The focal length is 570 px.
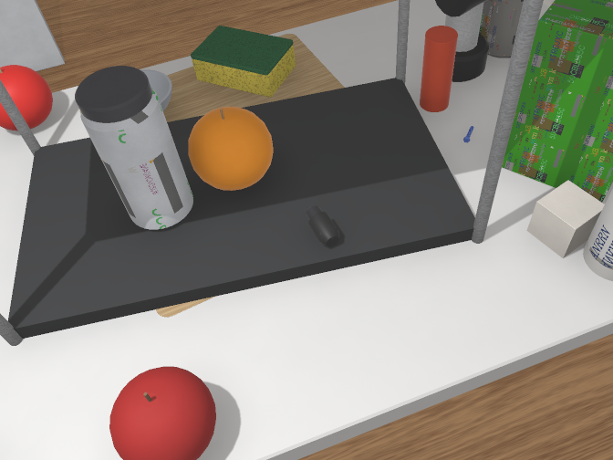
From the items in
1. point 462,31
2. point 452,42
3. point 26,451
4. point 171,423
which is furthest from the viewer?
point 462,31

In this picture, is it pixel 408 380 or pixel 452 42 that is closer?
pixel 408 380

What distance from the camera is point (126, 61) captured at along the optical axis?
2189 millimetres

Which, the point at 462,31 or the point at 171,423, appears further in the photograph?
the point at 462,31

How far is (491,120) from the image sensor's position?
2.069ft

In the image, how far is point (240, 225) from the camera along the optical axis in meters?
0.542

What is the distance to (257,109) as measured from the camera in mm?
652

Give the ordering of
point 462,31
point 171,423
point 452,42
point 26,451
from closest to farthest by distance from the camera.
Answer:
point 171,423 < point 26,451 < point 452,42 < point 462,31

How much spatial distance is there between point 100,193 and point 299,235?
0.218 metres

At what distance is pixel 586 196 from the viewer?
496 millimetres

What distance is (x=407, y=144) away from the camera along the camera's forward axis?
59.3 centimetres

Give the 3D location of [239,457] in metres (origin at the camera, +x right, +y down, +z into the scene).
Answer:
(-0.050, 0.169, 0.421)

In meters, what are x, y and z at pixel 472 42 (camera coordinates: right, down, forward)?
(0.193, -0.217, 0.653)

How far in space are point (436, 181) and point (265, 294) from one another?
201 millimetres

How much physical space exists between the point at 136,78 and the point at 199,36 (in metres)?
1.937

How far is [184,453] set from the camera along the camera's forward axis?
1.255 feet

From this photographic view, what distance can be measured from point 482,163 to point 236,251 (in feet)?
0.894

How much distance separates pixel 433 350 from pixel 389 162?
0.675 feet

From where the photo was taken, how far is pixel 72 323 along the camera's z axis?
0.501 metres

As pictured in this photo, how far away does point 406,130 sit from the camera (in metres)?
0.607

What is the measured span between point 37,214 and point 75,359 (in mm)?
171

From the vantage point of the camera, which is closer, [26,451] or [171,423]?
[171,423]

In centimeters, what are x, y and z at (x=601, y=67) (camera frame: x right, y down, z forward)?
(23.7, -13.1, 45.0)
